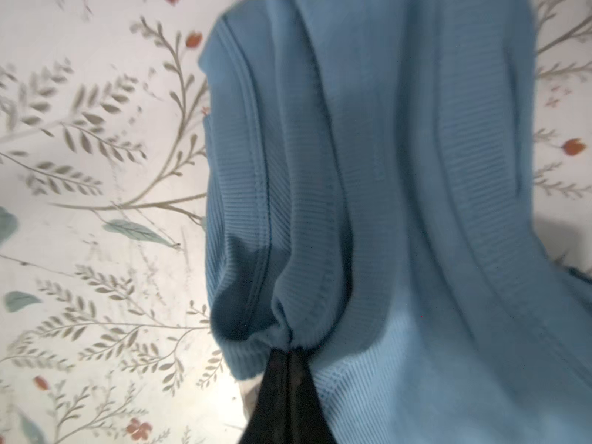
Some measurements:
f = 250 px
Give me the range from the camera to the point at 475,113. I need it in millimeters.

117 mm

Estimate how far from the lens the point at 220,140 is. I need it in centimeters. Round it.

12 cm

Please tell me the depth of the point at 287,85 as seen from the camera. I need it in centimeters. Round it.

11 cm

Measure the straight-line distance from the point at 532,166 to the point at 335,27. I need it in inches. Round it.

4 in

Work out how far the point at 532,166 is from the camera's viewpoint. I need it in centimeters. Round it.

12 cm

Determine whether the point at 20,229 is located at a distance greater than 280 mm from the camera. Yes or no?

no

